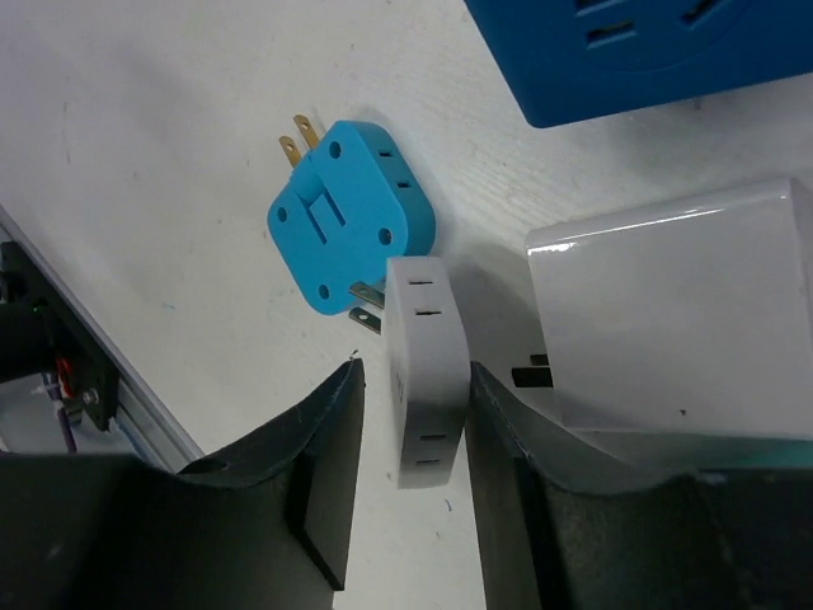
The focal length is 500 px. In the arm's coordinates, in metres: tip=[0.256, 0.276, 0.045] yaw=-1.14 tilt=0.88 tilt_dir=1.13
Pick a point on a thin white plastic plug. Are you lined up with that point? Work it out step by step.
Thin white plastic plug: at (424, 337)
Spot straight below the gripper: (411, 372)
Offset right in the image ~ 0.014 m
Offset up in the image ~ 0.017 m
Image right, in the arm's axes = (cos(yaw), sin(yaw)) = (cos(-1.14), sin(-1.14)) = (0.418, -0.909)
Image up, in the arm's axes = (-sin(yaw), cos(yaw)) = (0.909, 0.418)
Move = offset right * image right + offset up * image up = 0.014 * (0.418, -0.909) + 0.017 * (0.909, 0.418) = (0.021, -0.006) m
New position = tip + move = (0.256, 0.276) + (0.021, -0.006) = (0.277, 0.270) m
Distance to move = sqrt(0.021**2 + (-0.006)**2) = 0.022 m
Lined up (within 0.02 m)? 0.022 >= 0.02, so no
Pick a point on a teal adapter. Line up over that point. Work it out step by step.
Teal adapter: at (349, 217)
Spot straight below the gripper: (411, 372)
Offset right in the image ~ -0.041 m
Offset up in the image ~ 0.043 m
Image right, in the arm's axes = (cos(yaw), sin(yaw)) = (cos(-1.14), sin(-1.14)) = (0.418, -0.909)
Image up, in the arm's axes = (-sin(yaw), cos(yaw)) = (0.909, 0.418)
Move = offset right * image right + offset up * image up = -0.041 * (0.418, -0.909) + 0.043 * (0.909, 0.418) = (0.022, 0.055) m
New position = tip + move = (0.256, 0.276) + (0.022, 0.055) = (0.278, 0.331) m
Distance to move = sqrt(0.022**2 + 0.055**2) = 0.059 m
Lined up already (within 0.02 m)? 0.059 >= 0.02, so no
